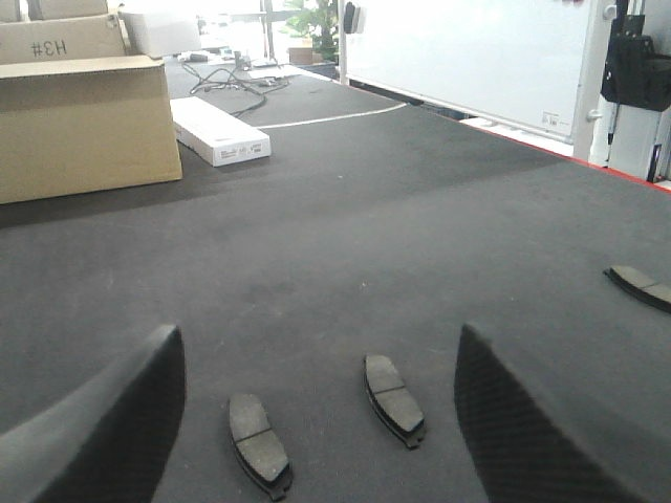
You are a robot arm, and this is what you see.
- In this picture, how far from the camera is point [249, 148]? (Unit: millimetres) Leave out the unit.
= 1156
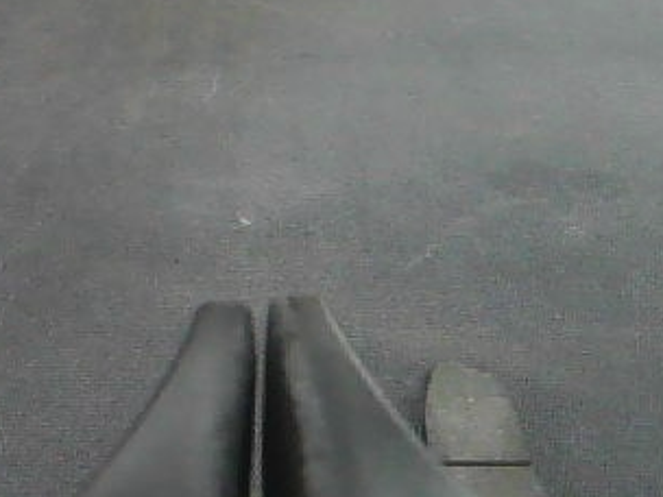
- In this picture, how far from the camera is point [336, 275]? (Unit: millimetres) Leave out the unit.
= 472
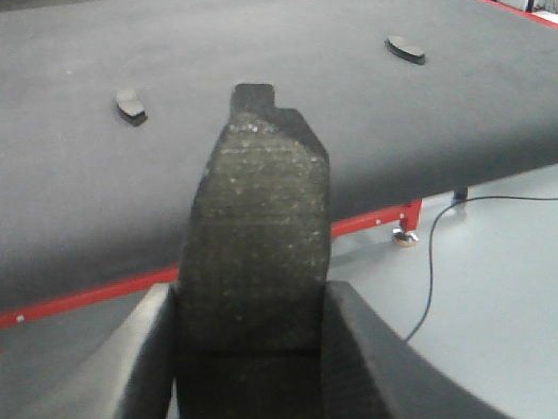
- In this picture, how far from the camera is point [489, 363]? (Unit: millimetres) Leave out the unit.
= 1438
